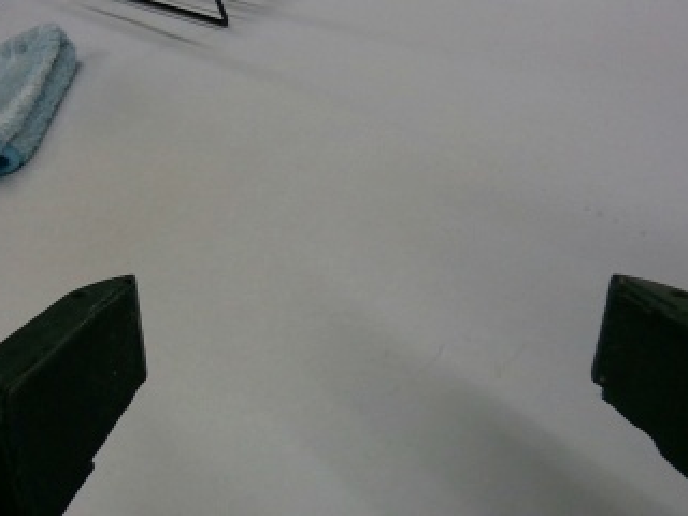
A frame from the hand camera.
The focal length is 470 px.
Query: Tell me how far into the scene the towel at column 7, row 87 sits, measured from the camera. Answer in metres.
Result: 0.30 metres
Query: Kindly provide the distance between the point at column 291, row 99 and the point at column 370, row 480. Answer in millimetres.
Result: 201 millimetres
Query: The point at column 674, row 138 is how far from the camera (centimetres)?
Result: 19 centimetres
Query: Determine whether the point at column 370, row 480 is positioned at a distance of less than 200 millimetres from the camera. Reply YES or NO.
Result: YES
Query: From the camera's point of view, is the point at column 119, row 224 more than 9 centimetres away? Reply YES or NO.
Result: YES
